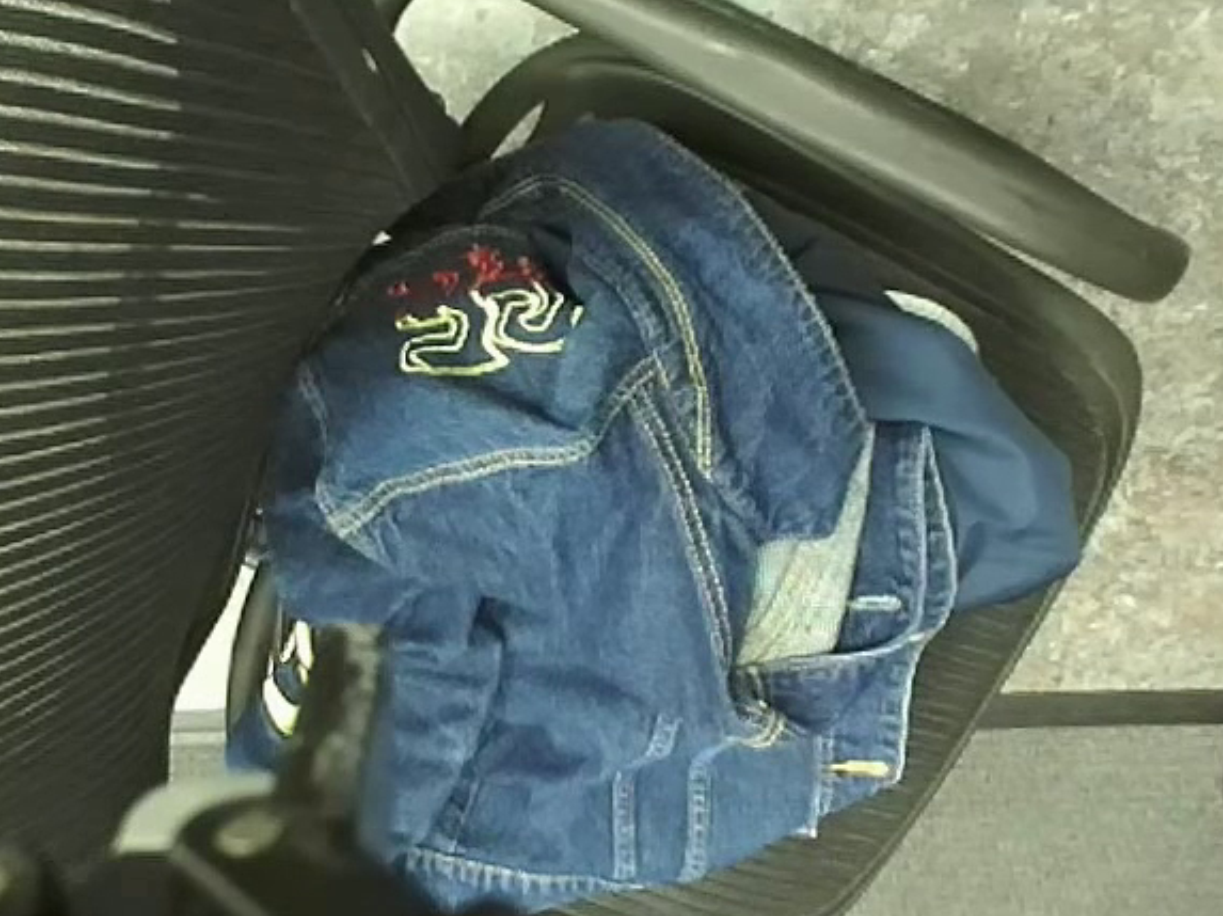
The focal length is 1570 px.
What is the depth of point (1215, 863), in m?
1.426
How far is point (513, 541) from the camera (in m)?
0.728
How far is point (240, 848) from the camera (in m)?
0.114
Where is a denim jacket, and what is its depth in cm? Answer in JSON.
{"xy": [596, 487], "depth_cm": 68.8}
